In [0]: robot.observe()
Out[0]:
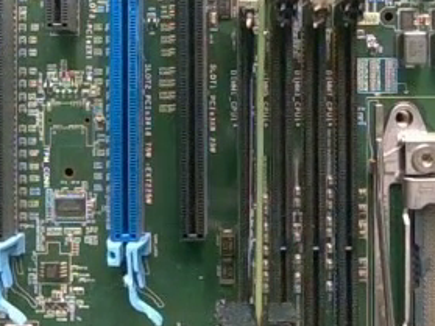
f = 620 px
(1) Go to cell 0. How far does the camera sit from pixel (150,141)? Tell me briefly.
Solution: Approximately 20.1 cm.
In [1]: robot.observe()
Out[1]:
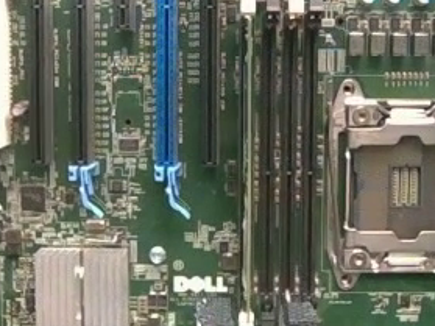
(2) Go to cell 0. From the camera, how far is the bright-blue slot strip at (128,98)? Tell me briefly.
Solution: 19.2 cm or so.
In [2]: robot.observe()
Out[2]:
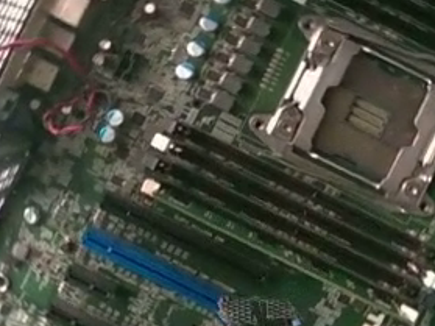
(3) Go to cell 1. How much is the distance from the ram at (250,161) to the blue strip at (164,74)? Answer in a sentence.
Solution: That's roughly 5.8 cm.
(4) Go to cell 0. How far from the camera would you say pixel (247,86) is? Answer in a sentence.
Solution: Its depth is about 19.7 cm.
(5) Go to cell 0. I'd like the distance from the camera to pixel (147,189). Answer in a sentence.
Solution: Pixel (147,189) sits about 20.3 cm away.
